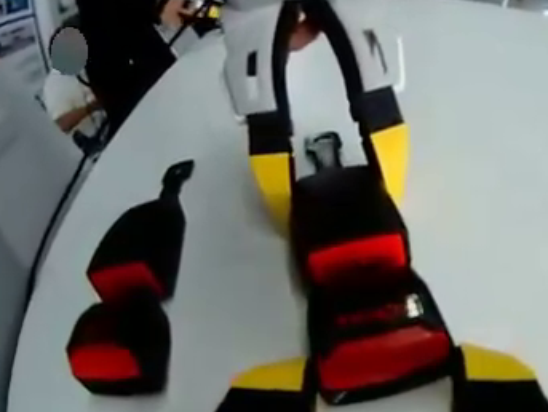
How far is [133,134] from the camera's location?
430 millimetres

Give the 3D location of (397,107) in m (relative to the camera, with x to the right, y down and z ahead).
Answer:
(0.063, -0.053, 0.165)

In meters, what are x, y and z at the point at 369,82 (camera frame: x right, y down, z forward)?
(0.048, -0.066, 0.164)

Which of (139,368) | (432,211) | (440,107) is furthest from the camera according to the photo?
(440,107)

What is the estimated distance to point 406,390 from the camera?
0.334 feet

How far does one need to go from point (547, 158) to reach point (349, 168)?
15.2cm

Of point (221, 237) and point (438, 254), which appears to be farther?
point (221, 237)

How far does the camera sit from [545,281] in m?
0.118

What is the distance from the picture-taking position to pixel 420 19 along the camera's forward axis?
2.232 ft

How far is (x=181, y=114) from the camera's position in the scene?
43.2 centimetres

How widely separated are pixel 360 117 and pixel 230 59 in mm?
76

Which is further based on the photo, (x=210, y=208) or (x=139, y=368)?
(x=210, y=208)

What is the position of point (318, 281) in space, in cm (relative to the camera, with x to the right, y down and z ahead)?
(1.8, 3.2, 13.9)

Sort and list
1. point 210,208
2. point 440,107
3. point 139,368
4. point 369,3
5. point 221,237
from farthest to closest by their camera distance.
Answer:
point 440,107 → point 210,208 → point 221,237 → point 369,3 → point 139,368

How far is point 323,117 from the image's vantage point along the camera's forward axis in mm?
311

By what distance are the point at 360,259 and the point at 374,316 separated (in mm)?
33

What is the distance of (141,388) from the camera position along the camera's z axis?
12.7cm

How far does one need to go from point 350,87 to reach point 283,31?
1.90 inches

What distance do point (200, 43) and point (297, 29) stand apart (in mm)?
1001

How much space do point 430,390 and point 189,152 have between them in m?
0.288

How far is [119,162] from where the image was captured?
14.43 inches

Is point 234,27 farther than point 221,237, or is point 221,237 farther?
point 221,237

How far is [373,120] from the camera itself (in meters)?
0.167
